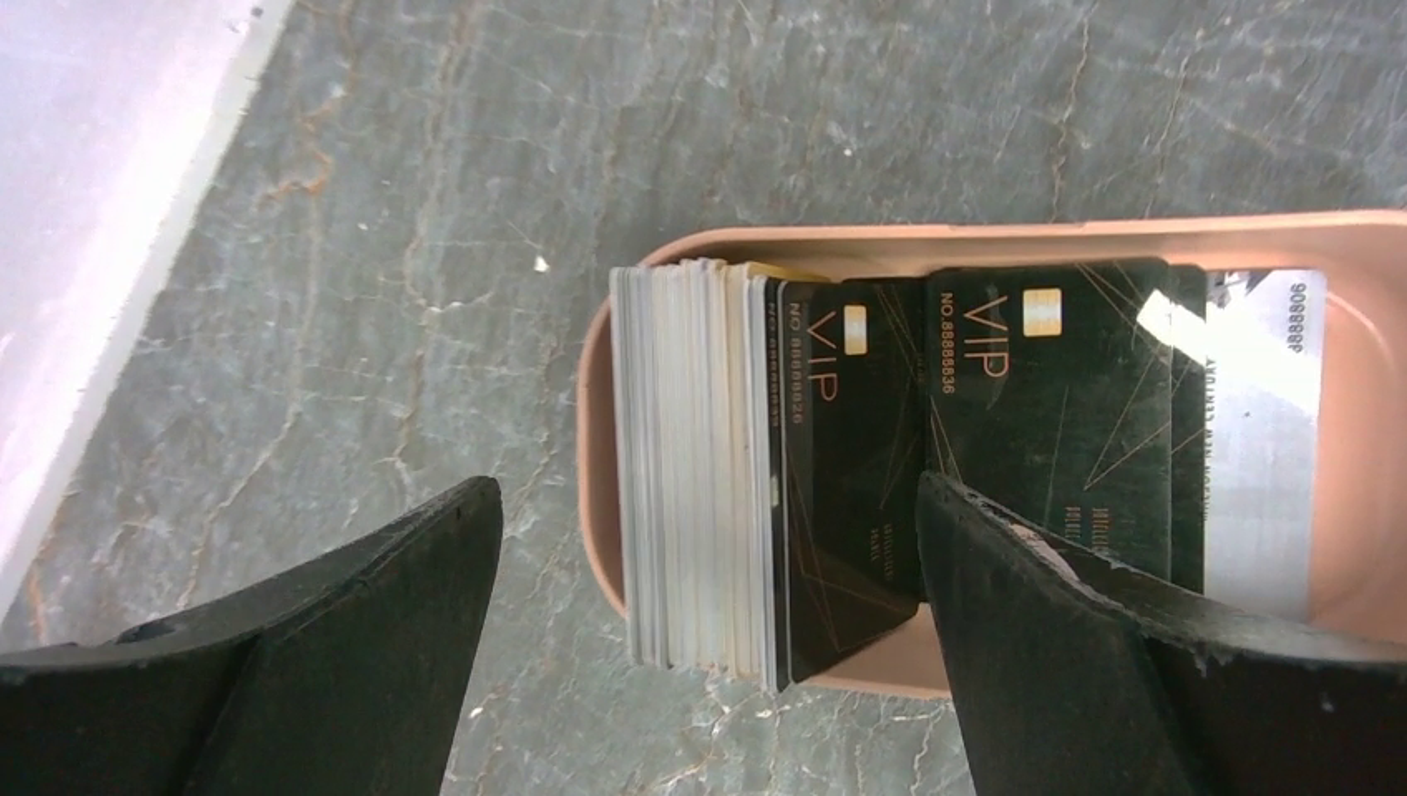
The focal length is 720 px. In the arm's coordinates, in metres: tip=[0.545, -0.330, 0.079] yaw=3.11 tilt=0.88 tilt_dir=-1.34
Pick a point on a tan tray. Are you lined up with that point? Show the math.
Tan tray: pixel (1351, 244)
Spot straight below the gripper: (705, 490)
Error right in the image ≈ 0.123 m
Error up in the image ≈ 0.048 m
Image right, in the arm's axes = (cos(yaw), sin(yaw)) = (cos(3.11), sin(3.11)) = (-1.000, 0.032)
Image up, in the arm's axes = (-sin(yaw), cos(yaw)) = (-0.032, -1.000)
Move = error right × image right + error up × image up = 0.123 × (-1.000, 0.032) + 0.048 × (-0.032, -1.000) = (-0.125, -0.044) m
Target = tip + move = (0.545, -0.330) + (-0.125, -0.044) = (0.420, -0.374) m
Length of the move = √((-0.125)² + (-0.044)²) = 0.133 m
Lined up (within 0.02 m)? 0.133 ≥ 0.02, so no
